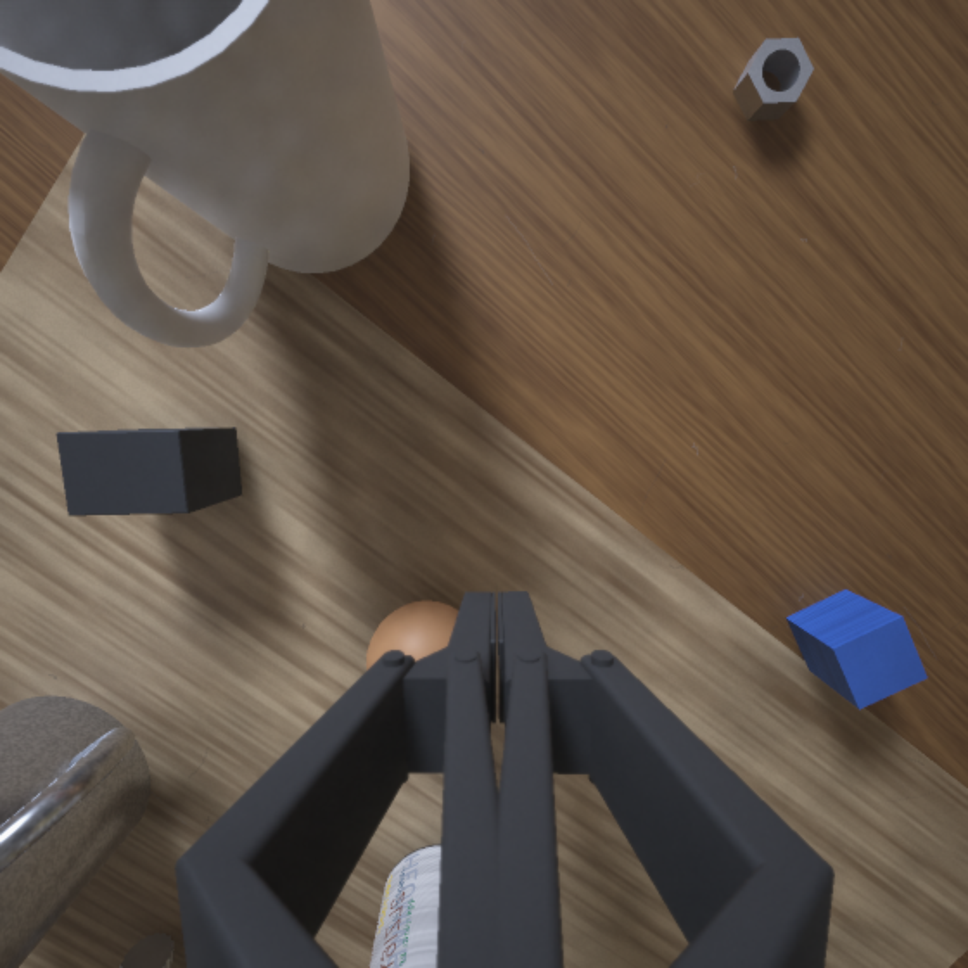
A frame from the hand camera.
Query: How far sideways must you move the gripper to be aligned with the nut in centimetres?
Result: Right 9.9 centimetres.
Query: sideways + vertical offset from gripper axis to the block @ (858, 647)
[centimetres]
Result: Right 13.1 centimetres, down 2.0 centimetres.
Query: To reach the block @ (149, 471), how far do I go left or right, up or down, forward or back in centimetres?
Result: Left 11.0 centimetres, up 4.6 centimetres, forward 1.0 centimetres.
